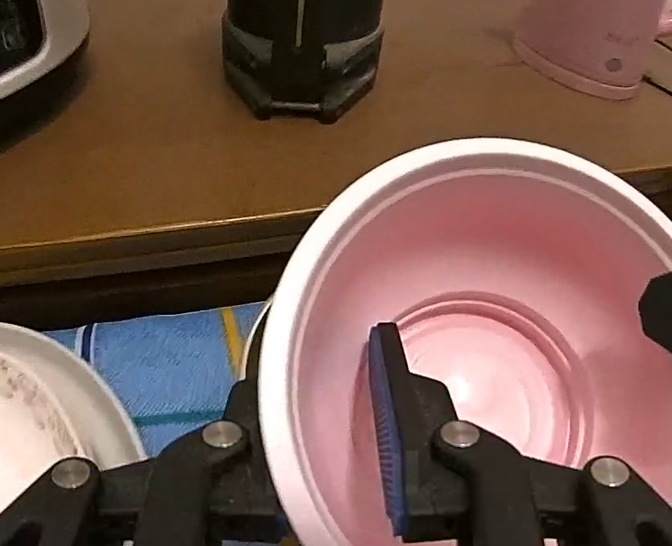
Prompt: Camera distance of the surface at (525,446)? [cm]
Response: 13.5

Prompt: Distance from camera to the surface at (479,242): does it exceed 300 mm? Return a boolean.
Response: False

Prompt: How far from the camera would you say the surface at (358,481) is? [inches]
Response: 4.3

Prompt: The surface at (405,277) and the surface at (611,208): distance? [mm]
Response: 59

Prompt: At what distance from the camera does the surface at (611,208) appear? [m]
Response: 0.115

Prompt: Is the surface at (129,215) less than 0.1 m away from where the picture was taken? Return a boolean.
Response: False

